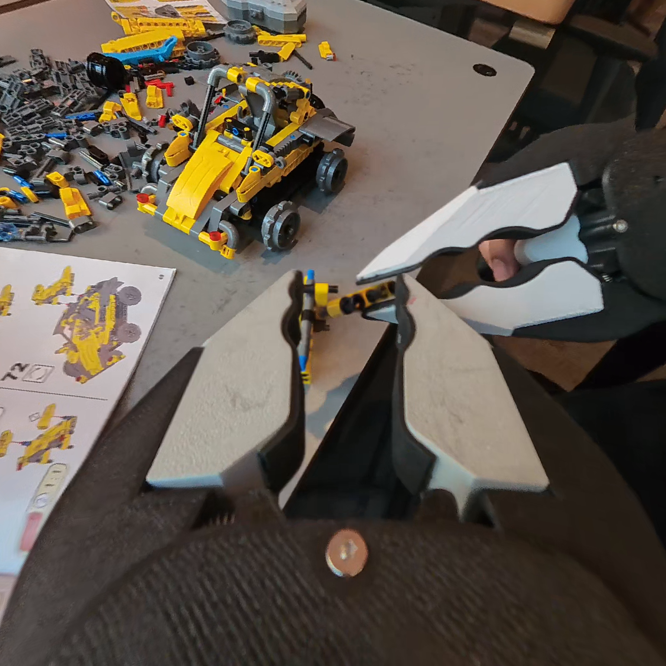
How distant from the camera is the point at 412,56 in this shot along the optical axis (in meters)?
0.459

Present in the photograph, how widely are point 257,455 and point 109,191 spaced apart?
1.017 feet

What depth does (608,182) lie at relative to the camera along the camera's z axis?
0.136 m

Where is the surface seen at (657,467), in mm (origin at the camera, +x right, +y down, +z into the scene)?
(162, 66, 170)

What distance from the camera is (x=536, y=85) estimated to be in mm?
892

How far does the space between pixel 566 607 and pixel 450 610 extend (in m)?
0.015

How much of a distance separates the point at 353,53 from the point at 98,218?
15.49 inches

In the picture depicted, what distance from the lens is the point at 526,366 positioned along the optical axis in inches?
40.38

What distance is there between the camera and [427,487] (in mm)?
73

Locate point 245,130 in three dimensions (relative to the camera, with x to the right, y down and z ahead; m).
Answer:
(-0.063, -0.149, 0.248)

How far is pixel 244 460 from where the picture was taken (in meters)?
0.069

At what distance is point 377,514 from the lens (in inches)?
9.98

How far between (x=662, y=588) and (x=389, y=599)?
4.0 centimetres

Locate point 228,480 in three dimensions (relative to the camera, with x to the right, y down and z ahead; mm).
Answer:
(-19, 26, 66)

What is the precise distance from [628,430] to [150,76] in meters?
0.521

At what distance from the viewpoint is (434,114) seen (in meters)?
0.395

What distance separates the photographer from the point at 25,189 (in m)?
0.277

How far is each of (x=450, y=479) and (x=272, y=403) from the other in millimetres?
39
